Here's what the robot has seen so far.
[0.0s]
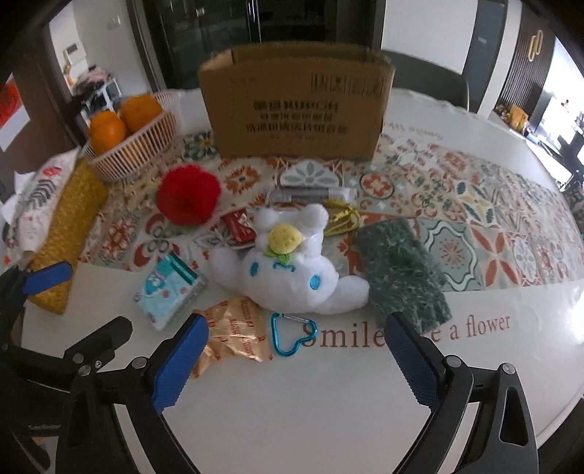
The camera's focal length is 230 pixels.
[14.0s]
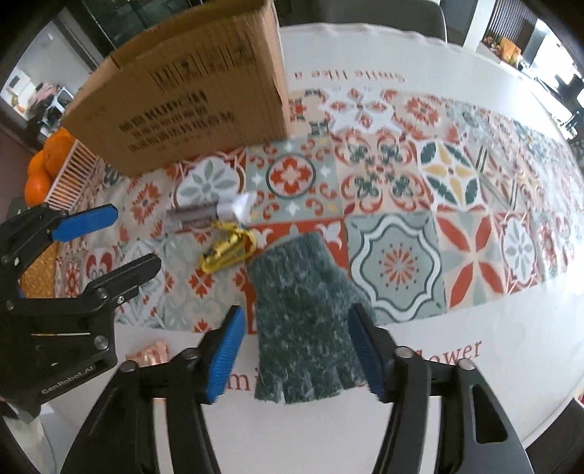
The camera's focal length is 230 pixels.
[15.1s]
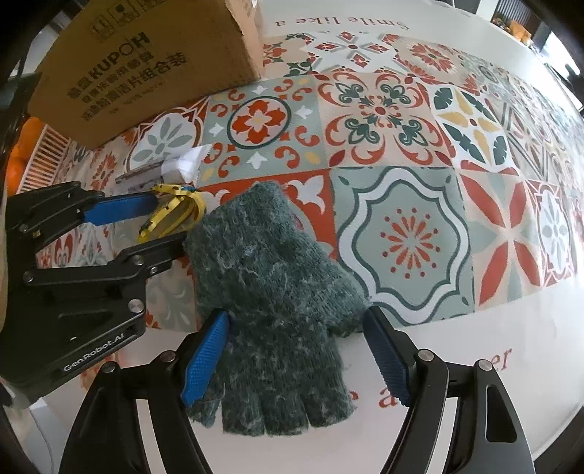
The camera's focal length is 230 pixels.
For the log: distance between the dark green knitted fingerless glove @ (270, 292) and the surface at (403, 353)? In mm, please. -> It comes to 63 mm.
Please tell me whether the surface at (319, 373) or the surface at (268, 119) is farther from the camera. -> The surface at (268, 119) is the more distant one.
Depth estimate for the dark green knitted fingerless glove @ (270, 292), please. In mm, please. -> Around 101 mm.
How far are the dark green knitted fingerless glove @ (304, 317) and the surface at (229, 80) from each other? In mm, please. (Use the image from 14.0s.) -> Estimated: 195 mm.
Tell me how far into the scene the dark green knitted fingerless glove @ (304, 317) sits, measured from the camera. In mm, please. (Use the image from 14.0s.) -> Maybe 163 mm.
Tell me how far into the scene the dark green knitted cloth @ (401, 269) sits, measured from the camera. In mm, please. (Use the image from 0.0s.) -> Approximately 201 mm.
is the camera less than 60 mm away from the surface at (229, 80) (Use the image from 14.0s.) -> No.
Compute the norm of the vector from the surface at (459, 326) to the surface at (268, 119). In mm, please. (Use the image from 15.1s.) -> Roughly 196 mm.
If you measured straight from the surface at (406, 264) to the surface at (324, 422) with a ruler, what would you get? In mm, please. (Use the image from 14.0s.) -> About 165 mm, straight-line.
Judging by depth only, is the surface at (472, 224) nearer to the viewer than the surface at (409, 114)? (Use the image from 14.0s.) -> Yes.
